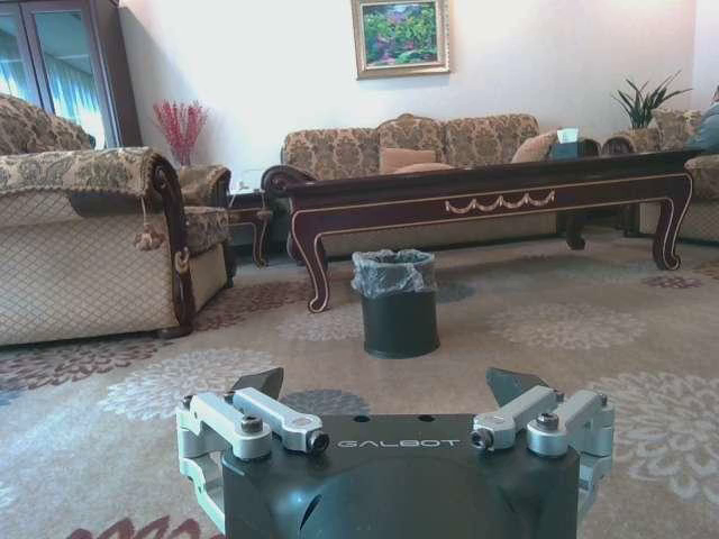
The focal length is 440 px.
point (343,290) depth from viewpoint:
2110 millimeters.
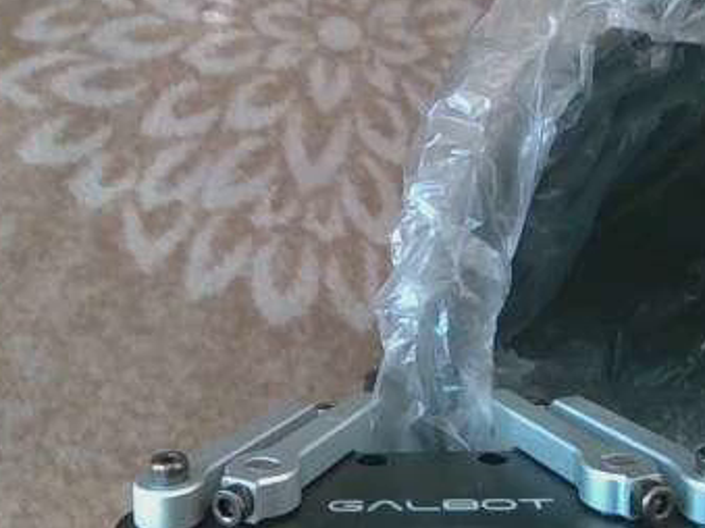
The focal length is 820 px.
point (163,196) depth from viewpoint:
510 millimeters.
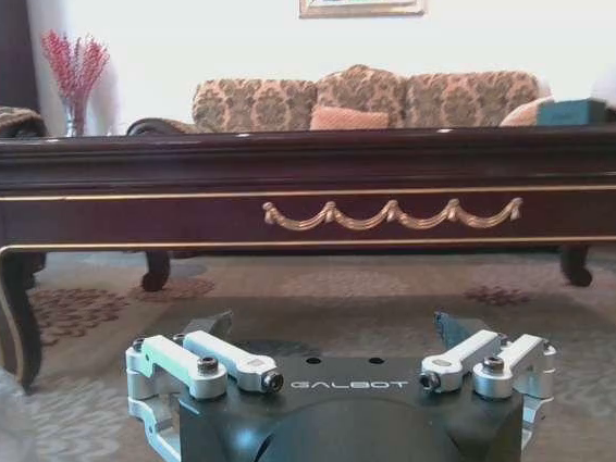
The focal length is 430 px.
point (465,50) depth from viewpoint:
2683 millimeters.
